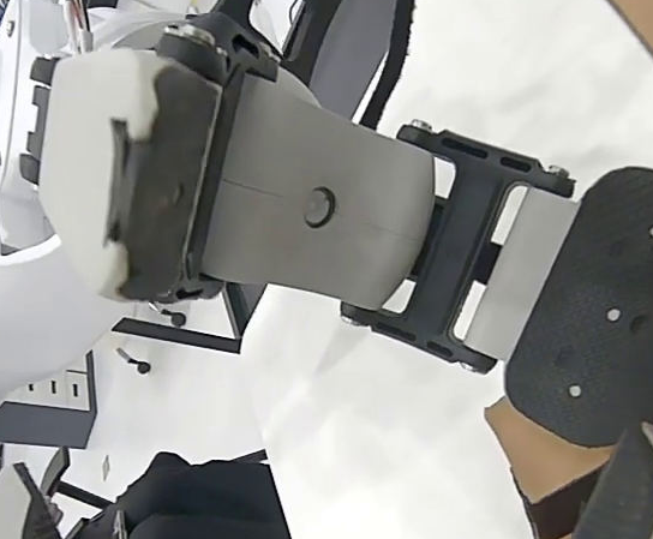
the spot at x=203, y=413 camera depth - 1.87 m
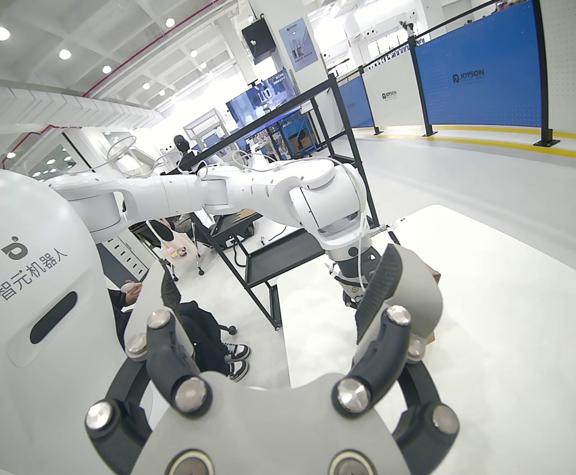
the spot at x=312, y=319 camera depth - 0.56 m
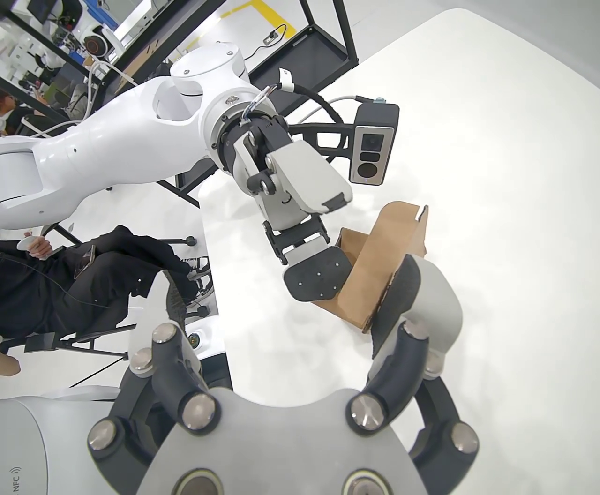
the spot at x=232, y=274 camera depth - 0.39 m
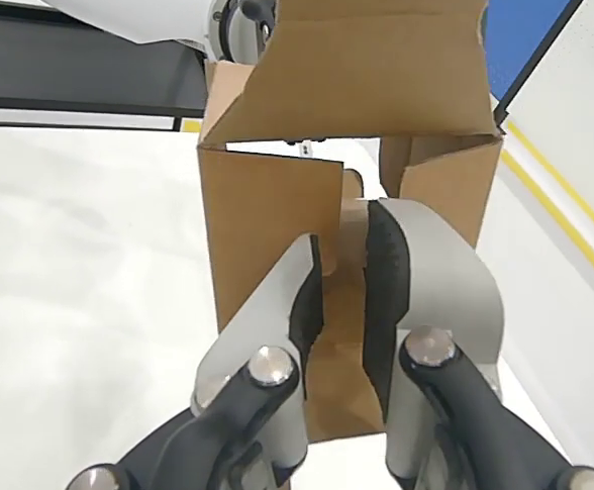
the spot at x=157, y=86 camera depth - 1.05 m
